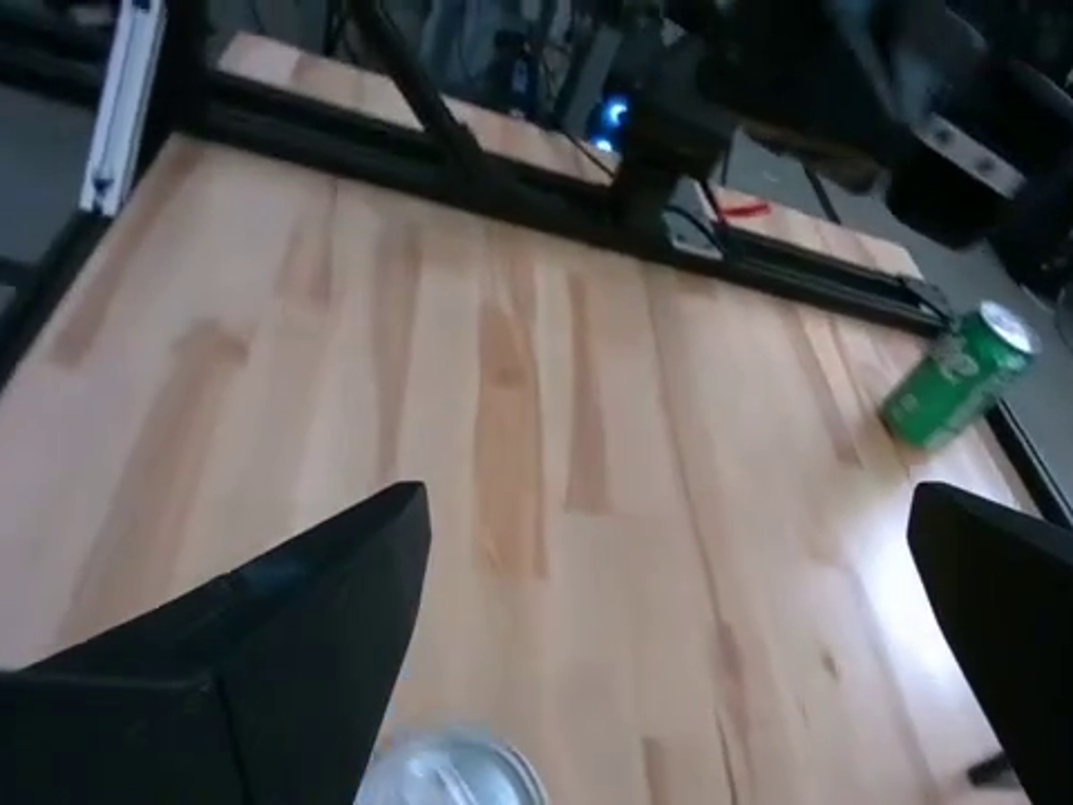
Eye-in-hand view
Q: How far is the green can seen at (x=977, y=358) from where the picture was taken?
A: Approximately 542 mm
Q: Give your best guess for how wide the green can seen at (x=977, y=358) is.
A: Approximately 61 mm
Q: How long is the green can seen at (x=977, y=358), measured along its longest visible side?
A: Approximately 128 mm
